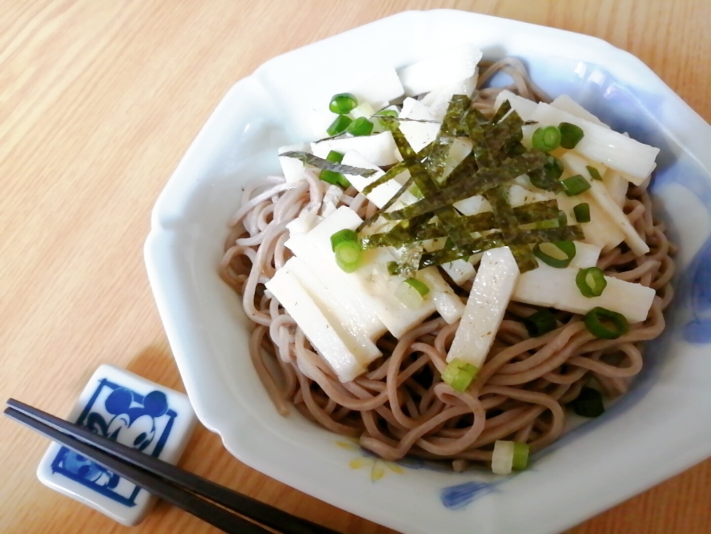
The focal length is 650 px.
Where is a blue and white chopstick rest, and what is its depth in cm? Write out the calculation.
Pixel: (125, 425)
Edge pixels: (77, 500), (158, 384)
Size in pixels = √((158 - 77)² + (500 - 384)²) = 141 px
Real size ≈ 5.3 cm
Depth = focal length × real size / size in pixels = 650 × 5.3 / 141 = 24.4 cm
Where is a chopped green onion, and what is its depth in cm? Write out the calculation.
Pixel: (606, 323)
Edge pixels: (585, 317), (628, 330)
Size in pixels = √((628 - 585)² + (330 - 317)²) = 45 px
Real size ≈ 1.6 cm
Depth = focal length × real size / size in pixels = 650 × 1.6 / 45 = 23.1 cm
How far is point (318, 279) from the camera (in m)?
0.241
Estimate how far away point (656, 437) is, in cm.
19.9
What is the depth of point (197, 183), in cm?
25.5
